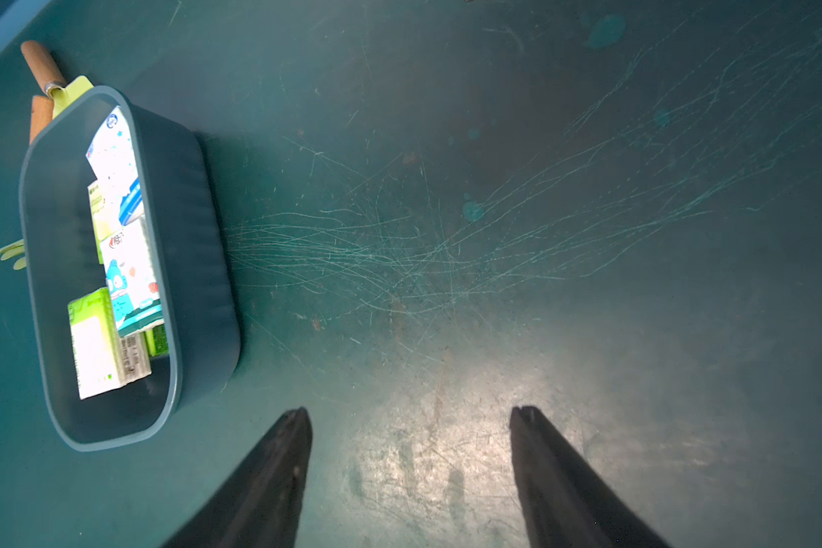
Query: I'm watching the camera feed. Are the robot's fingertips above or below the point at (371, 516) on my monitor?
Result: above
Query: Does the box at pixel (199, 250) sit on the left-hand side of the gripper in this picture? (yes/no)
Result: yes
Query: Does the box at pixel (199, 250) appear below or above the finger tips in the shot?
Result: above
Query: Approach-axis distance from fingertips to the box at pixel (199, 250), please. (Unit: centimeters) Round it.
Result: 17 cm
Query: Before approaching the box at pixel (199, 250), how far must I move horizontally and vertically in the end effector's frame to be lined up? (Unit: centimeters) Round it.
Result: 16 cm to the left; 3 cm down
